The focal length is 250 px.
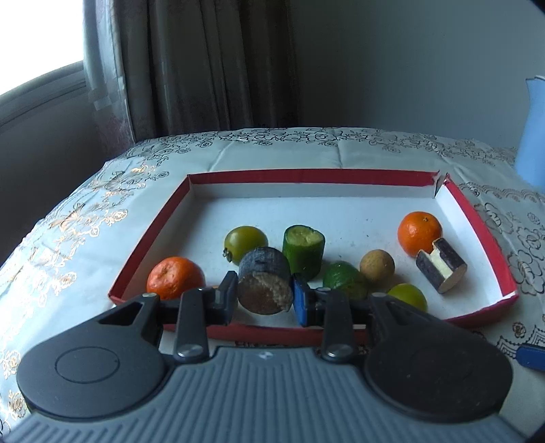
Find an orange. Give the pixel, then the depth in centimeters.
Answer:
[175,277], 16.6 centimeters

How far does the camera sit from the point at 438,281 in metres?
0.158

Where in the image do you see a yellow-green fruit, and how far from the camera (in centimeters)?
[245, 240], 19.9 centimeters

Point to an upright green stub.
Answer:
(304, 250)

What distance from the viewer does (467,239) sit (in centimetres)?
19.8

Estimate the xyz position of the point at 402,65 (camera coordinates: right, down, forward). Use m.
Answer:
(0.571, -0.626, 0.812)

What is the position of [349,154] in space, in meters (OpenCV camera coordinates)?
(0.138, -0.101, 0.394)

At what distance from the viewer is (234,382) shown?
0.169 ft

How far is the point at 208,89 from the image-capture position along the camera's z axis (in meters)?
0.735

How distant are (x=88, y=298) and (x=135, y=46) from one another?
62.2cm

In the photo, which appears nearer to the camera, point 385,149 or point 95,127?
point 385,149

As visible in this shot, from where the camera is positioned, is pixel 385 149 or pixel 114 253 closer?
pixel 114 253

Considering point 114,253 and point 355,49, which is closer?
point 114,253

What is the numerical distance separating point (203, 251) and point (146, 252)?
54 mm

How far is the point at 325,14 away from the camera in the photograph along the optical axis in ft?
2.789

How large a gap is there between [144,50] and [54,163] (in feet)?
1.400

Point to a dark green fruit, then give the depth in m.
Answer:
[344, 279], 0.162 m

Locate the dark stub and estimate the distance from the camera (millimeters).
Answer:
(266,284), 124 millimeters

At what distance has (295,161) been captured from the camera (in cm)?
38.4

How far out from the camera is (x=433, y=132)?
2.903 feet

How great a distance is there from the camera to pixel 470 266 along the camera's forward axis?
180mm

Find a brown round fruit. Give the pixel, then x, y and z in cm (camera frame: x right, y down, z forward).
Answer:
(377, 266), at (8.3, 3.7, 17.3)

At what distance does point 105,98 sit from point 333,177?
656mm
